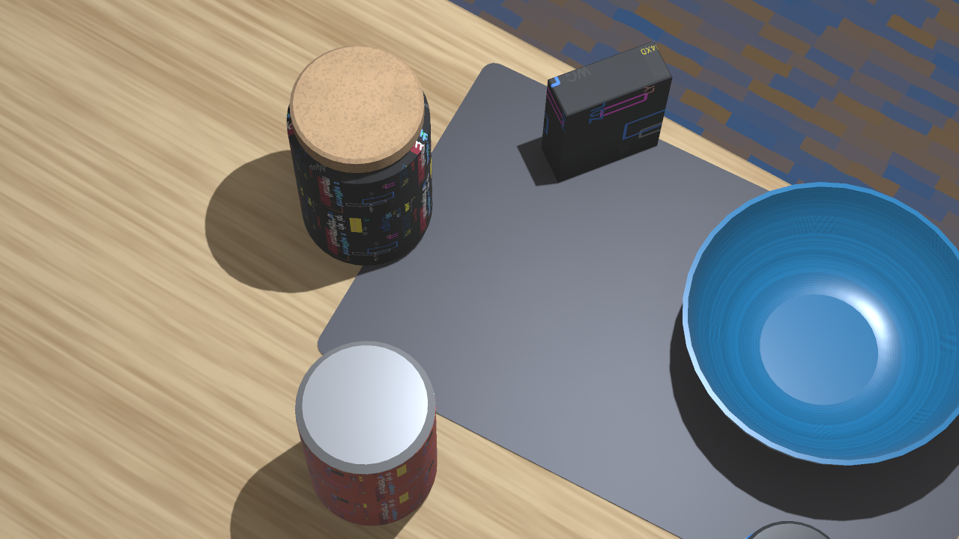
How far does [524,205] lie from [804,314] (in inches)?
7.15

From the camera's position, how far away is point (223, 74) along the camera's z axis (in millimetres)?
1176

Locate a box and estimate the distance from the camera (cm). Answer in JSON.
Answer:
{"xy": [604, 111], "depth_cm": 108.1}

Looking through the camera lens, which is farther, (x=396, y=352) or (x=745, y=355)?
(x=745, y=355)

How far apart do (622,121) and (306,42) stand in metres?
0.219

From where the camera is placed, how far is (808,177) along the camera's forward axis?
209.1 centimetres

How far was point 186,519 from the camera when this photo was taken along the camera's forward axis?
1062mm

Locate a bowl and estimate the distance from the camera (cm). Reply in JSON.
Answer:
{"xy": [828, 323], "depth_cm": 110.9}

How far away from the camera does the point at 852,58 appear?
2152mm

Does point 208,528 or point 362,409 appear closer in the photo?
point 362,409

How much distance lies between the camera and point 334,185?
102.0 centimetres

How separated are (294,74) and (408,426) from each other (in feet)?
0.990

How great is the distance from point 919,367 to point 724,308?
0.118 m

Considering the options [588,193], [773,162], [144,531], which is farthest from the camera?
[773,162]

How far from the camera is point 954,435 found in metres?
1.087

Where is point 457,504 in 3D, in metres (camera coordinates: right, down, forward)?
(-0.013, 0.135, 1.068)

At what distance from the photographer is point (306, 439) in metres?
0.969

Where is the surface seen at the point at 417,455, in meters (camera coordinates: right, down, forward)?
(-0.032, 0.098, 0.976)

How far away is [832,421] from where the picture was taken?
108.3cm
